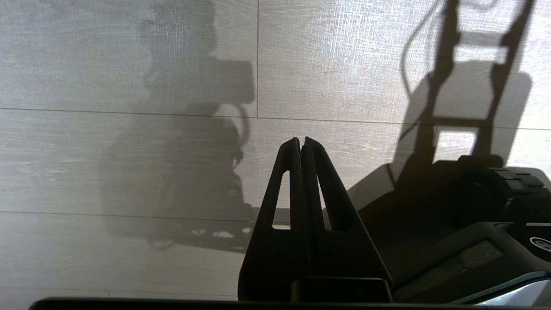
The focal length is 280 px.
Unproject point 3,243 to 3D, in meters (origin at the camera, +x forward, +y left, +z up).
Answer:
(0.553, 0.549, -0.177)

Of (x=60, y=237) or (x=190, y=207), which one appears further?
(x=60, y=237)

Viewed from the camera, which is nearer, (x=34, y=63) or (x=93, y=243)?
(x=34, y=63)

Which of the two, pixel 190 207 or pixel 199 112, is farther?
pixel 190 207

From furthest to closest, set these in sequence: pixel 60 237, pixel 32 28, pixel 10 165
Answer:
pixel 60 237
pixel 10 165
pixel 32 28

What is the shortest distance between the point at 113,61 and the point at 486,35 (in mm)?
518

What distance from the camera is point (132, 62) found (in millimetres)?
399

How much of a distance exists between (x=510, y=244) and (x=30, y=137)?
667mm

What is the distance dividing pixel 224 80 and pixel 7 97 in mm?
340

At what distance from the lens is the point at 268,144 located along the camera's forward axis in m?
0.447

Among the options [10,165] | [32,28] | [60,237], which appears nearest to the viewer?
[32,28]

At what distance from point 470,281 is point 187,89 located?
0.413 meters

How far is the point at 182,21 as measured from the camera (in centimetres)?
37.6

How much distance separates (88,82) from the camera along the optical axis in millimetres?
413

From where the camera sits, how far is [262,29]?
37.9 centimetres

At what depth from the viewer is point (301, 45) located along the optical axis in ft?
1.269

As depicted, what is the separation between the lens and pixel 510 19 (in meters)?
0.368

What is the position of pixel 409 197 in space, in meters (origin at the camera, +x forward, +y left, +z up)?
(0.484, -0.228, -0.073)

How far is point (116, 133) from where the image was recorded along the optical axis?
0.445m

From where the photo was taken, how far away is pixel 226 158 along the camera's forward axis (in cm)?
45.8

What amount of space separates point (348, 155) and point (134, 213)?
15.62 inches

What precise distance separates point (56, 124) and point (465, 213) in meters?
0.665

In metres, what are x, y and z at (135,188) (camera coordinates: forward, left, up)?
(0.487, 0.248, -0.058)
